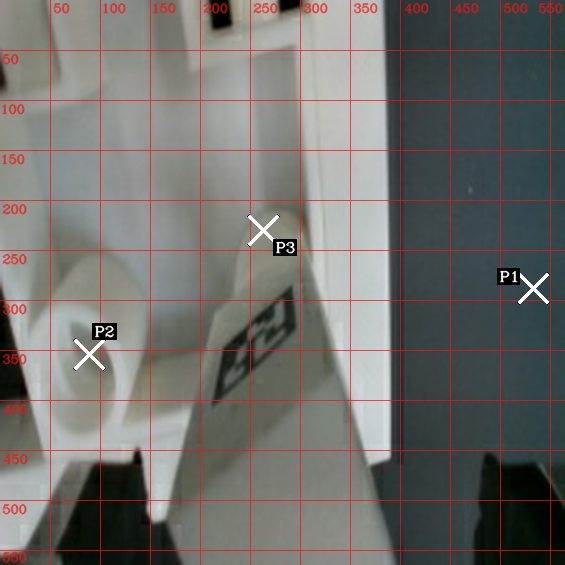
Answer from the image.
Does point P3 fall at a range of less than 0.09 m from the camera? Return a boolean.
False
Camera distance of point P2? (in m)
0.162 m.
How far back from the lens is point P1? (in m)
0.172 m.
